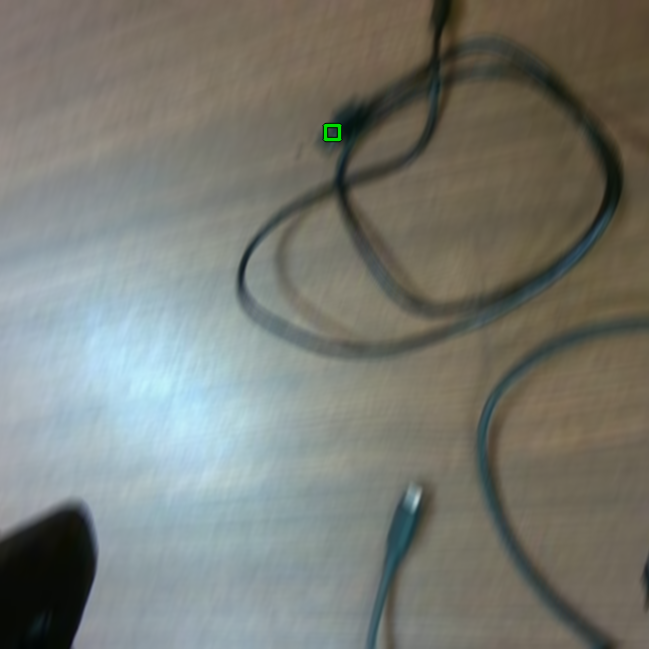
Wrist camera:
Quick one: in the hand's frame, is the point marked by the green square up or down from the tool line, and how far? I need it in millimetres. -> up: 36
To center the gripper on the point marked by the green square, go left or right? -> left
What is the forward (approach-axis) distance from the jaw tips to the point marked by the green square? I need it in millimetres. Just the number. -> 240
